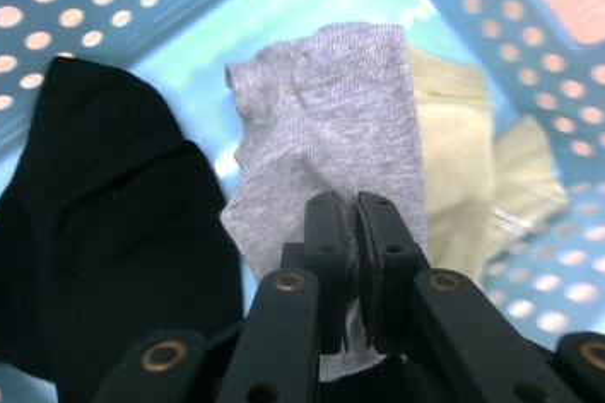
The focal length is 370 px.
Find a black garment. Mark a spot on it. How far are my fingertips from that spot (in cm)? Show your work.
Where the fingertips would meet: pixel (342, 224), depth ~ 11.4 cm
Black garment: pixel (98, 263), depth ~ 15.6 cm
Forward = object depth - fingertip depth = 15.6 - 11.4 = 4.2 cm
Right of the fingertips ~ -10.0 cm
Down from the fingertips ~ 2.0 cm
Distance = sqrt(forward**2 + right**2 + down**2) = sqrt(4.2**2 + (-10.0)**2 + 2.0**2) = 11.0 cm
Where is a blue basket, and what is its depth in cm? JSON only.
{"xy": [578, 279], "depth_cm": 13.3}
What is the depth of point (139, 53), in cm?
17.3
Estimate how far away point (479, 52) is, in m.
0.19
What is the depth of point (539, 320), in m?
0.13
